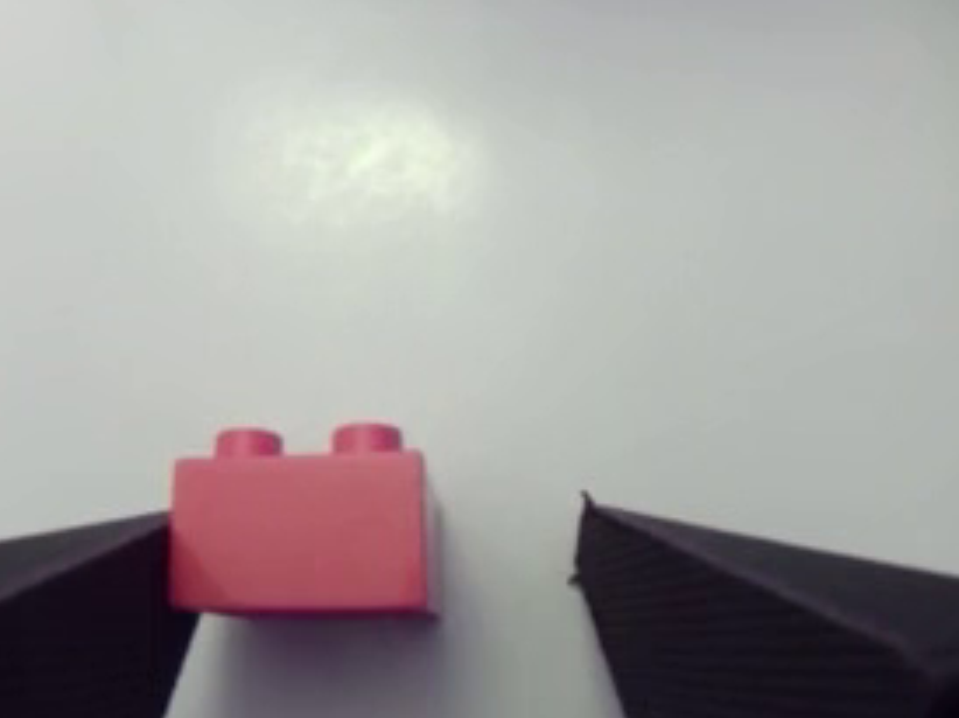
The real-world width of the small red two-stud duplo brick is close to 2.0 centimeters.
